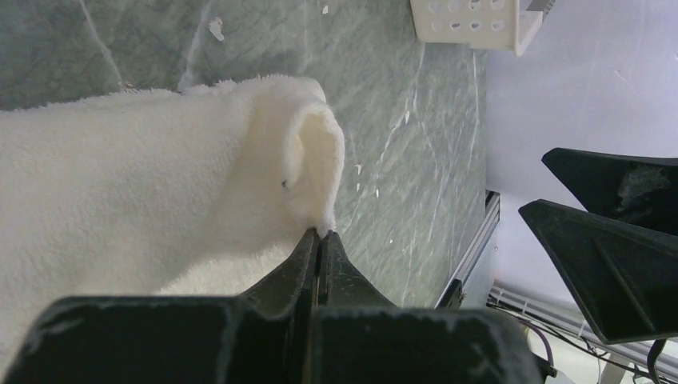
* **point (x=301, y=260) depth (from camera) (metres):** 0.104
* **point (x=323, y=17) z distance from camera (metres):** 0.205
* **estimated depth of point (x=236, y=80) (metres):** 0.171
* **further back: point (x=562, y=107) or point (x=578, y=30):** point (x=562, y=107)
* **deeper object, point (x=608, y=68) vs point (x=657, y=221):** point (x=608, y=68)
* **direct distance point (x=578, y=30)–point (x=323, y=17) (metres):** 0.356
